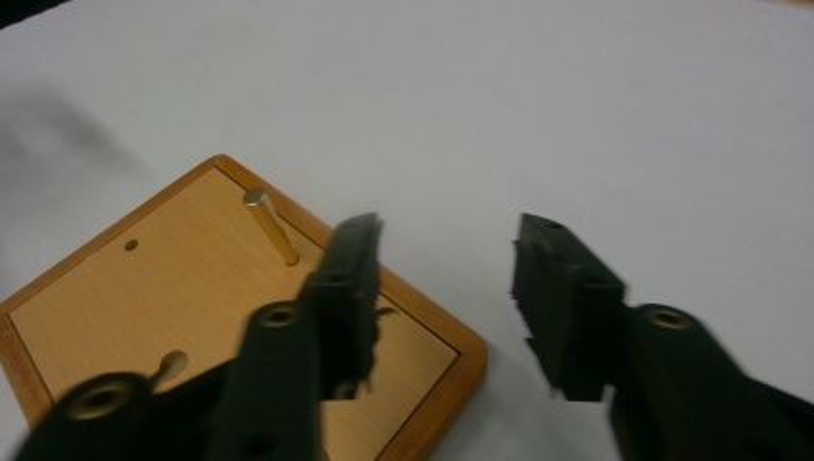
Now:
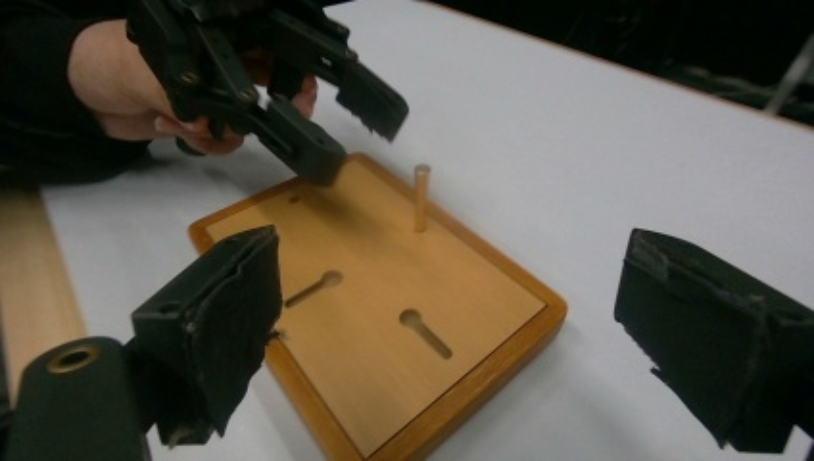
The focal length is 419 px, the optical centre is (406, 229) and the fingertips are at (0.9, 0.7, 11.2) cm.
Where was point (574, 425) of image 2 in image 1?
out of view
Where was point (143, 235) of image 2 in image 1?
out of view
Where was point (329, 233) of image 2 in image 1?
[173, 291]
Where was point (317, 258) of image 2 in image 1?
[157, 335]
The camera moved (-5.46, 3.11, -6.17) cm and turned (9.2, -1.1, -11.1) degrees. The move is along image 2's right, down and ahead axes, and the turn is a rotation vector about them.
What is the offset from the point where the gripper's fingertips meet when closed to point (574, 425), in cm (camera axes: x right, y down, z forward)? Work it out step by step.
In image 1: out of view, so can't triangulate
Depth by eye ≈ 17.3 cm
Right of the camera = (x - centre x) * depth / focal length = (574 - 406) * 17.3 / 419 = 6.9 cm
Down from the camera = (y - centre y) * depth / focal length = (425 - 229) * 17.3 / 419 = 8.1 cm
From the fingertips = (right, down, depth) - fingertips = (6.9, 8.1, 17.3) - (0.9, 0.7, 11.2) = (6.0, 7.4, 6.1) cm
If I closed now, would that point be between the fingertips? no
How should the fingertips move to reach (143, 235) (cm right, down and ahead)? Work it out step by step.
In image 1: out of view, so can't triangulate
Depth by eye ≈ 25.7 cm
Right of the camera ≈ -16.3 cm
Down from the camera ≈ 0.3 cm
From the fingertips = (right, down, depth) - fingertips = (-16.3, 0.3, 25.7) - (0.9, 0.7, 11.2) = (-17.2, -0.4, 14.5) cm
If I closed now, would that point be between the fingertips? no
